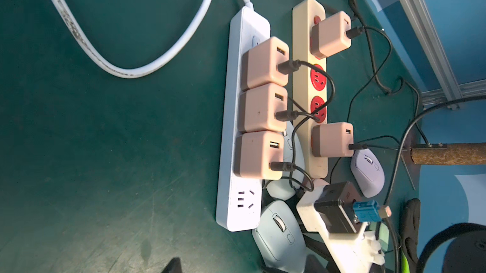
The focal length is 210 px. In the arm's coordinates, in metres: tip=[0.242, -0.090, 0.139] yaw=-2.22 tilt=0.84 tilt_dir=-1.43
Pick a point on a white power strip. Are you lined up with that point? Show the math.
White power strip: at (239, 191)
Going straight down, the gripper lands at: (158, 208)
Error right in the picture ≈ 0.073 m
Error up in the picture ≈ 0.010 m
Picture right, in the arm's axes = (cos(yaw), sin(yaw)) = (cos(-2.22), sin(-2.22)) = (-0.605, -0.797)
Picture up, in the arm's axes = (-sin(yaw), cos(yaw)) = (0.797, -0.605)
Move = error right × picture right + error up × picture up = 0.073 × (-0.605, -0.797) + 0.010 × (0.797, -0.605) = (-0.036, -0.064) m
Target = tip + move = (0.242, -0.090) + (-0.036, -0.064) = (0.206, -0.154) m
Distance to move = √((-0.036)² + (-0.064)²) = 0.073 m
Lined up (within 0.02 m)? 0.073 ≥ 0.02, so no
